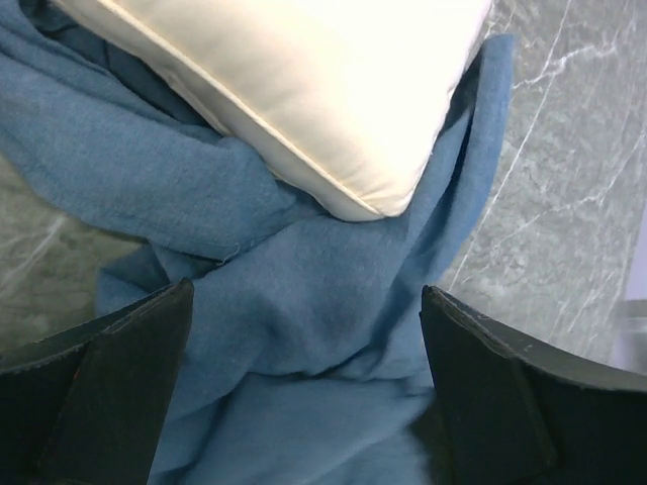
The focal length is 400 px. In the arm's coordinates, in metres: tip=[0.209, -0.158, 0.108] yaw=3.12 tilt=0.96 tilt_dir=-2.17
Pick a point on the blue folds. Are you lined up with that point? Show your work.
Blue folds: pixel (303, 333)
Going straight down, the gripper lands at: (232, 266)
Error right in the image: about 0.033 m
Error up in the image: about -0.038 m
Image right, in the arm's axes = (cos(yaw), sin(yaw)) = (cos(3.12), sin(3.12)) = (-1.000, 0.022)
Image up, in the arm's axes = (-sin(yaw), cos(yaw)) = (-0.022, -1.000)
Move = error right * image right + error up * image up = 0.033 * (-1.000, 0.022) + (-0.038) * (-0.022, -1.000) = (-0.032, 0.039) m
New position = tip + move = (0.209, -0.158) + (-0.032, 0.039) = (0.177, -0.119) m
Distance to move = sqrt((-0.032)^2 + 0.039^2) = 0.050 m
Lined up (within 0.02 m)? 0.050 >= 0.02, so no
